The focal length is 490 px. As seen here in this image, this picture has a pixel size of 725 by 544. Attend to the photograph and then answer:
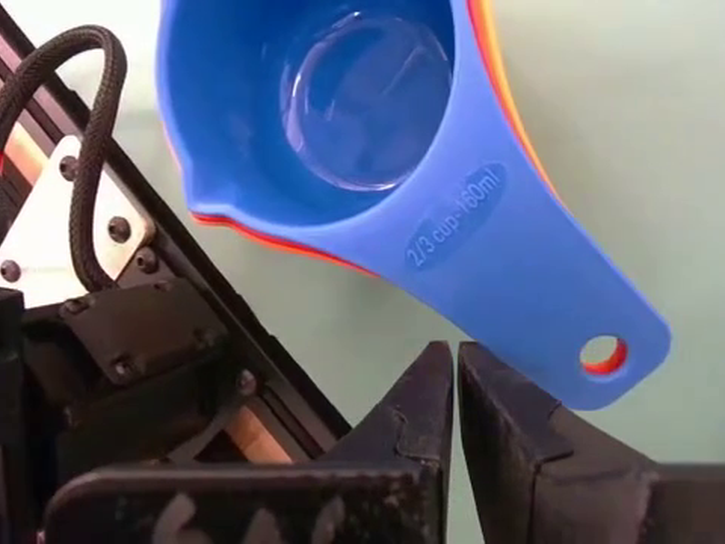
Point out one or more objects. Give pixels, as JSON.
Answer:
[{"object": "blue measuring cup", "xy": [361, 121]}]

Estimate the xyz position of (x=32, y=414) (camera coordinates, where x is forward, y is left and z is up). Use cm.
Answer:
(12.2, 7.7, -3.4)

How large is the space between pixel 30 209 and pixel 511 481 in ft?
0.651

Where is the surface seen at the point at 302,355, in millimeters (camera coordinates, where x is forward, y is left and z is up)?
(173, 20, -29)

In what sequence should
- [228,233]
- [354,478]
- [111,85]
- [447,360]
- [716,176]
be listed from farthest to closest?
1. [228,233]
2. [111,85]
3. [716,176]
4. [447,360]
5. [354,478]

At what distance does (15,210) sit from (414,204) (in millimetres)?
173

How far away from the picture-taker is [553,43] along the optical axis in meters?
0.133

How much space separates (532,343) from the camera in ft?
0.330

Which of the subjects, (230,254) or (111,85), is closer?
(111,85)

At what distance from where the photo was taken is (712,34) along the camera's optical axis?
0.385 ft

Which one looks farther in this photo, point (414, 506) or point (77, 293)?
point (77, 293)

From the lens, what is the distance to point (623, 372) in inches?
3.96

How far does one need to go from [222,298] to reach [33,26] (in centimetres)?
13.3

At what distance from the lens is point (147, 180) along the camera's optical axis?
18.5 centimetres

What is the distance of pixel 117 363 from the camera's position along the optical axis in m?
0.132

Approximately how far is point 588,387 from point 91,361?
122 mm

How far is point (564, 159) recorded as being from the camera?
0.135 m

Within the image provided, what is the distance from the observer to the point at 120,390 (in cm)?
13.3
